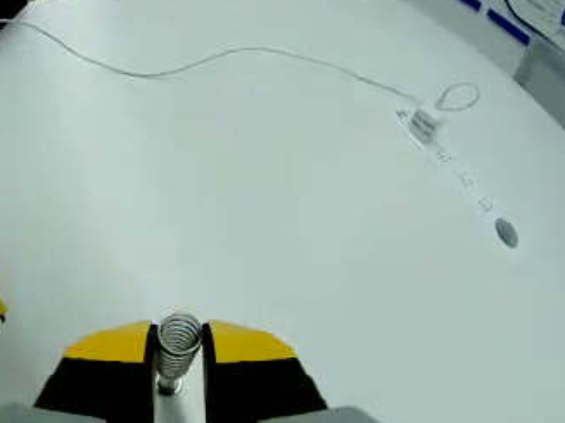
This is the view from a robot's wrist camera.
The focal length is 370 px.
How far does the point at <393, 14> lie from the point of view of this shot? 80.5 cm.
Tell me the distance from the camera to the table at <71, 123>. If something is missing from the image, reply 'none'. 30.2 cm.
If I'm looking through this camera, how far away is the spring? If something is missing from the image, reply 'none'. 11.7 cm.
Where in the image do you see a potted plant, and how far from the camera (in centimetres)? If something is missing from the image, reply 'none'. none
